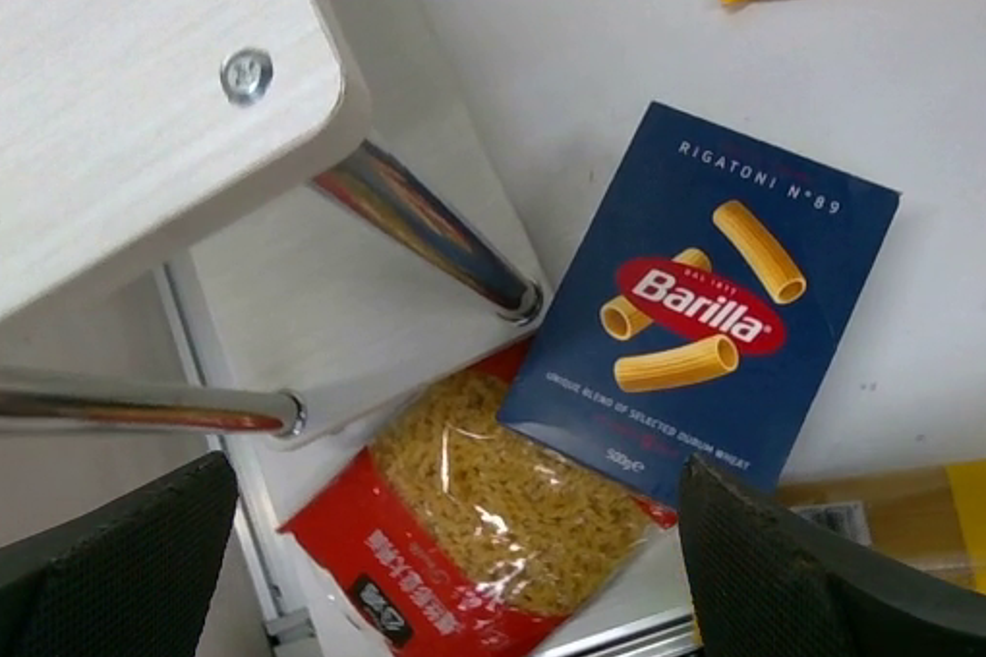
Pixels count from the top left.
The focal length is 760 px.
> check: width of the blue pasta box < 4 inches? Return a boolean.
false
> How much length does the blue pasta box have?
7.6 inches
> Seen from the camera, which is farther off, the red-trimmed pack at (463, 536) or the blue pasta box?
the red-trimmed pack
